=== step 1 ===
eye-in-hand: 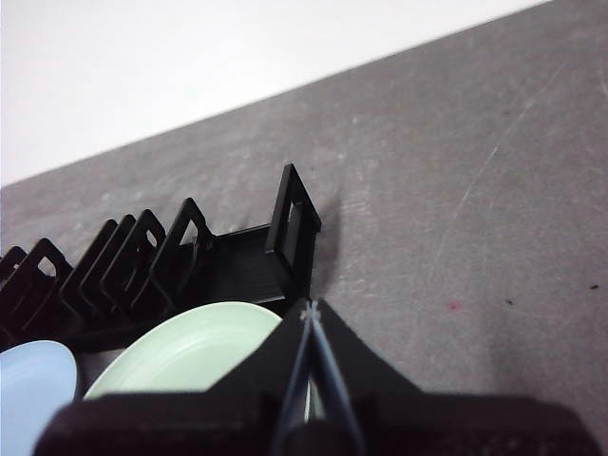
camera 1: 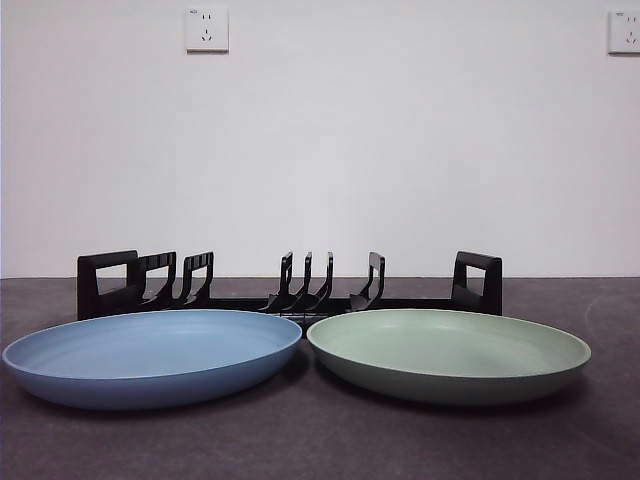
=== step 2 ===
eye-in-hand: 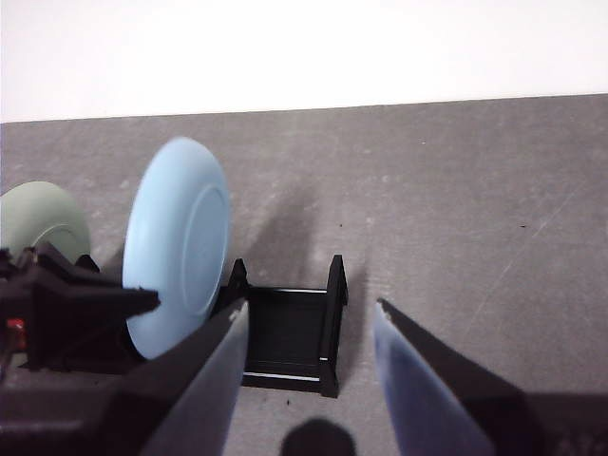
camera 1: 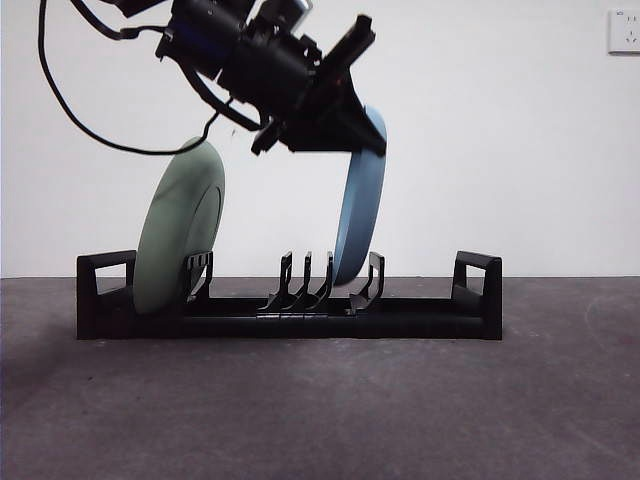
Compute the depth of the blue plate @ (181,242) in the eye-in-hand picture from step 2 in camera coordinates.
334 millimeters.
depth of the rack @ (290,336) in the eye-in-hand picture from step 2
468 millimeters.
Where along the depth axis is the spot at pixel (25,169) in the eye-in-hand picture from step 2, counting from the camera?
771 millimeters.
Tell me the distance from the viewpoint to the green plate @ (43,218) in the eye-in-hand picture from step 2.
416 millimeters.
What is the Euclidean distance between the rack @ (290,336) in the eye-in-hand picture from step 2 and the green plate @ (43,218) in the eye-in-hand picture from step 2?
273 millimeters.
